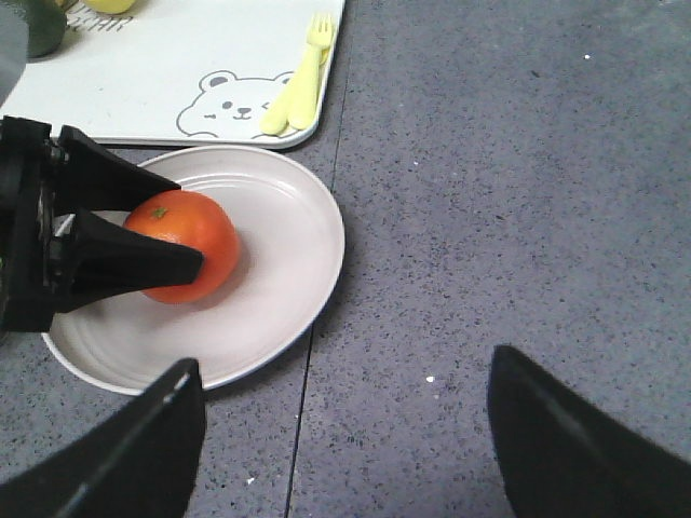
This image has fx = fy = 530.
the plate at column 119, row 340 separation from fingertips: 0.266 m
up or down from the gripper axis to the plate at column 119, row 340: down
